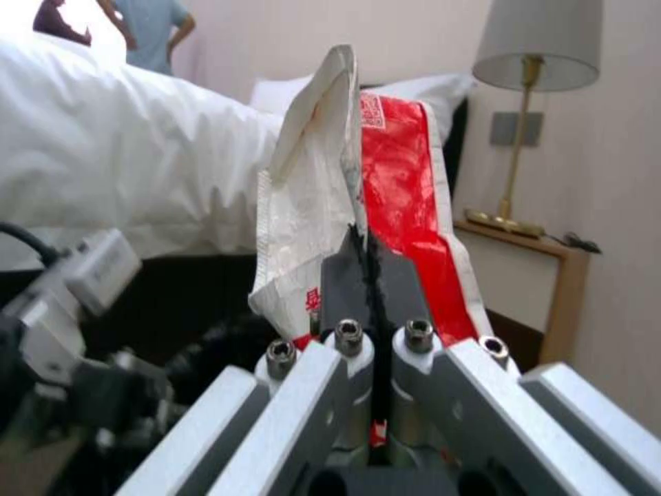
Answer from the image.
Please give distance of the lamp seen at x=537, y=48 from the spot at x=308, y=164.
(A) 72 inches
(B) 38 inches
B

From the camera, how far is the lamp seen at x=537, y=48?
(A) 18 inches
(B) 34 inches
B

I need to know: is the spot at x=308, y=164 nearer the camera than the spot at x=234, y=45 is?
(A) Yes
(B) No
A

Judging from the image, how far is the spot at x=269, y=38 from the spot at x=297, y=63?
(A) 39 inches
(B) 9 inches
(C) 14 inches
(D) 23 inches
C

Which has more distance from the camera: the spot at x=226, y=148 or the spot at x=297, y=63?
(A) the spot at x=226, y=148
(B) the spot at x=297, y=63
B

